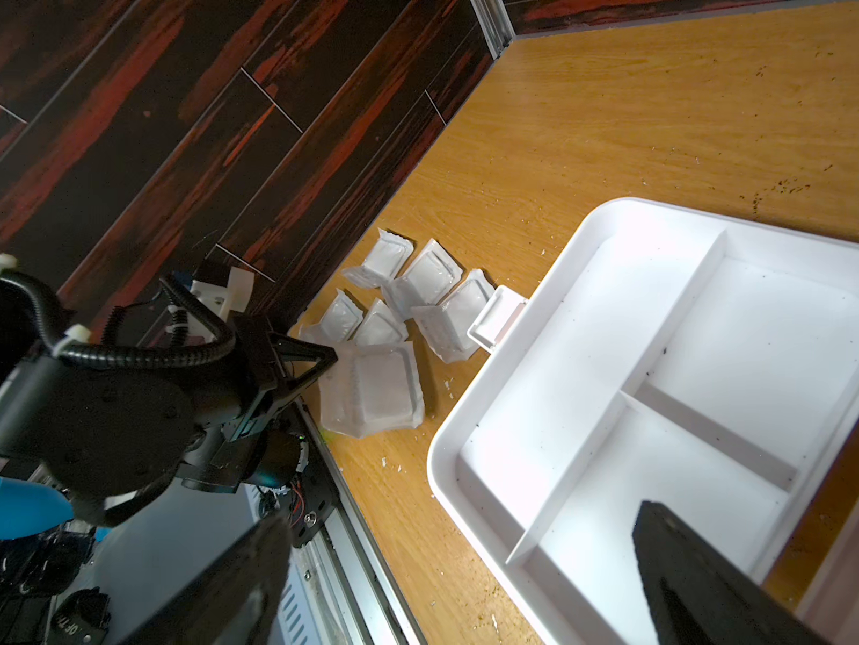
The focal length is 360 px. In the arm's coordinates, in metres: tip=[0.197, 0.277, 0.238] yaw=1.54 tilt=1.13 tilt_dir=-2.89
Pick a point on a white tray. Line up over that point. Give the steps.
White tray: at (678, 379)
Spot straight below the gripper: (583, 554)
Gap right in the image ~ 0.066 m
Gap up in the image ~ 0.074 m
Image right, in the arm's axes = (cos(yaw), sin(yaw)) = (cos(1.54), sin(1.54)) = (0.031, 1.000)
Image up, in the arm's axes = (-sin(yaw), cos(yaw)) = (-1.000, 0.031)
Move = gap right * image right + gap up * image up = 0.066 * (0.031, 1.000) + 0.074 * (-1.000, 0.031) = (-0.072, 0.068) m
New position = tip + move = (0.197, 0.277) + (-0.072, 0.068) = (0.125, 0.345) m
Distance to move = sqrt((-0.072)**2 + 0.068**2) = 0.099 m
Already lined up (within 0.02 m)? 0.099 >= 0.02, so no
